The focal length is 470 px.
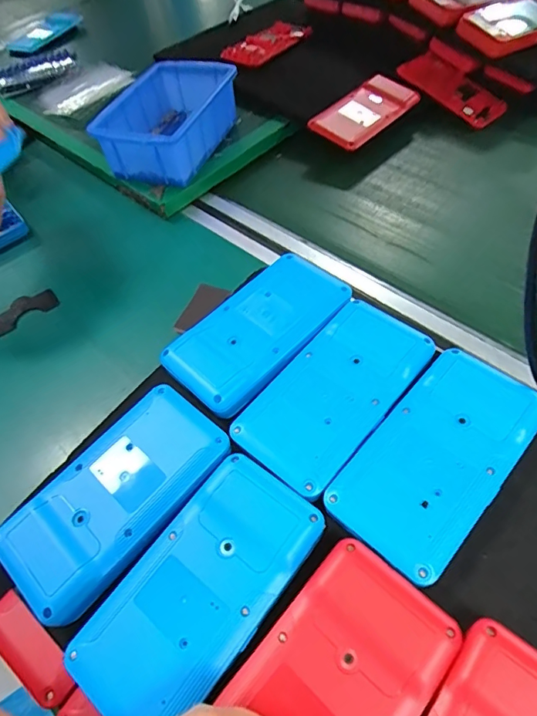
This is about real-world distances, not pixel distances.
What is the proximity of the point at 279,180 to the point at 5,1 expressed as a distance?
96.6cm

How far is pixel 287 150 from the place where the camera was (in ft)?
1.652

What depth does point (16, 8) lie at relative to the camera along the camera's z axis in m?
1.043

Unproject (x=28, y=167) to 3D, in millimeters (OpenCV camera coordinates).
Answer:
(-290, -230, 565)

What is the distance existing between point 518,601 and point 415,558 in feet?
0.166

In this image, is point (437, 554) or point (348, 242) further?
point (348, 242)

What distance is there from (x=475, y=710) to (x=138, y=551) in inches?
6.18

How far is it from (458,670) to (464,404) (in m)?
0.121

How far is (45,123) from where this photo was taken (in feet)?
1.873

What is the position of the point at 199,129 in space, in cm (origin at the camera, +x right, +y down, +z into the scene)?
(-6.6, -21.9, 44.8)

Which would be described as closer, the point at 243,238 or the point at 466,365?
the point at 466,365

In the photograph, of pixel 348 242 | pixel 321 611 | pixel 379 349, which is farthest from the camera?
pixel 348 242

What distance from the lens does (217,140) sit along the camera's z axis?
0.491 meters

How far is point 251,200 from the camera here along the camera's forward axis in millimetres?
470

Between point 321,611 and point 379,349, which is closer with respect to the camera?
point 321,611

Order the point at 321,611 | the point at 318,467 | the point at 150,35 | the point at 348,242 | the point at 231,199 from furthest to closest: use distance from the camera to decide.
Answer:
the point at 150,35 → the point at 231,199 → the point at 348,242 → the point at 318,467 → the point at 321,611

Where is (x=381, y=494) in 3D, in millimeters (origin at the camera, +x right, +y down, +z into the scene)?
(55, 67, 229)

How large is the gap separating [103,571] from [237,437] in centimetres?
9.2

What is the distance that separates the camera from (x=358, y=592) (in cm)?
20.4

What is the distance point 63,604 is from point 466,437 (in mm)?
211

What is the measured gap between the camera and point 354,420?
25.4 cm

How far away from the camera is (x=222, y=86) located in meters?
0.468

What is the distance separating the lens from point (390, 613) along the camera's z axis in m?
0.198
